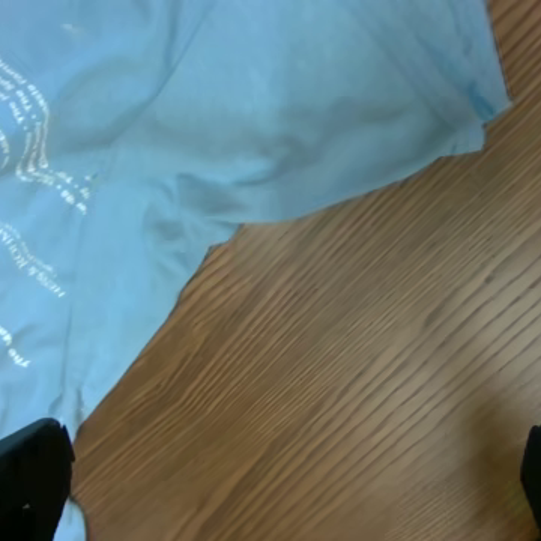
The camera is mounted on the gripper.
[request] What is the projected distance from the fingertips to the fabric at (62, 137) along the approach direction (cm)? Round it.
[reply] 22 cm
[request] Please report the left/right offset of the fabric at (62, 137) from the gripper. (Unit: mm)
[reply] 141 mm left
